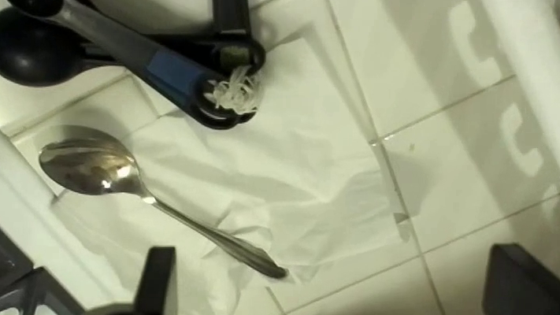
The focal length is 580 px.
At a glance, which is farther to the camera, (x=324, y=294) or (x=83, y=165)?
(x=324, y=294)

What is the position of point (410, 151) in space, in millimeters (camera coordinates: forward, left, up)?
(383, -83, 3)

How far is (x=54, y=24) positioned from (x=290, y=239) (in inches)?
7.48

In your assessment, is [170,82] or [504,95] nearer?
[170,82]

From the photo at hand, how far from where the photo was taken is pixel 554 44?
8.87 inches

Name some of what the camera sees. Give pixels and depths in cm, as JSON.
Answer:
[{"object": "metal spoon", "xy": [93, 168], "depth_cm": 31.9}, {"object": "crumpled white tissue", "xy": [317, 198], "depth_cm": 37.6}, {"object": "measuring spoons", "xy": [174, 70], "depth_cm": 29.9}]

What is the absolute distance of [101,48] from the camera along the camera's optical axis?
29.5cm

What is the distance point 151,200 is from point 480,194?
0.228 m

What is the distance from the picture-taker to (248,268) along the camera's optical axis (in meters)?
0.396

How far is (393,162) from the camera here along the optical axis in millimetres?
385

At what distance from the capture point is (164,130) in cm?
33.4

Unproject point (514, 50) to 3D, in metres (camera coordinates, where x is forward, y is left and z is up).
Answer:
(0.227, -0.086, 0.040)

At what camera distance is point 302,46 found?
32.3 centimetres

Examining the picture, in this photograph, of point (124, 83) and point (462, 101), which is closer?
point (124, 83)

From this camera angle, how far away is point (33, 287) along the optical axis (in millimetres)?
372

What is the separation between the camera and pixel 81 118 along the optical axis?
1.057 ft

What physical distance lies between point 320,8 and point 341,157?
0.095m

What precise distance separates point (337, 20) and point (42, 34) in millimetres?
156
